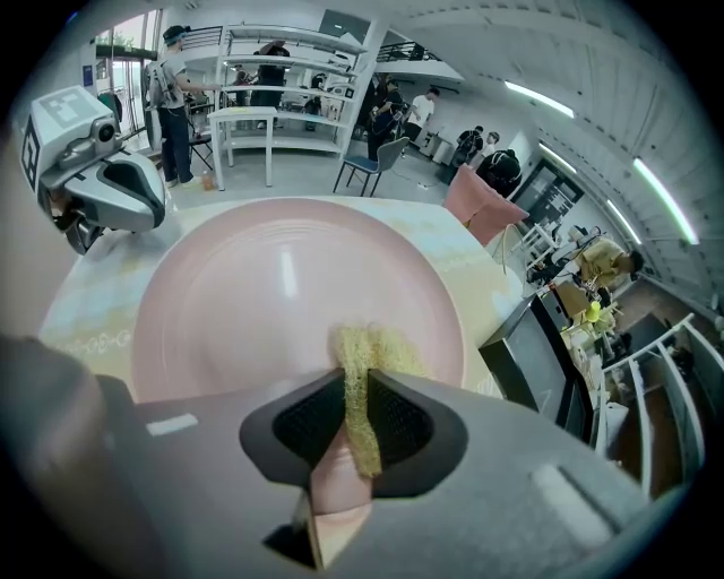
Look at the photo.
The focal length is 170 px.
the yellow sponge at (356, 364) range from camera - 105 millimetres.
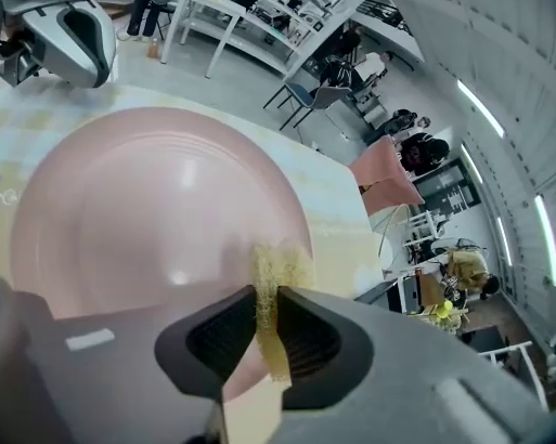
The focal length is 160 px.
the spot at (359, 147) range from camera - 3203 millimetres.
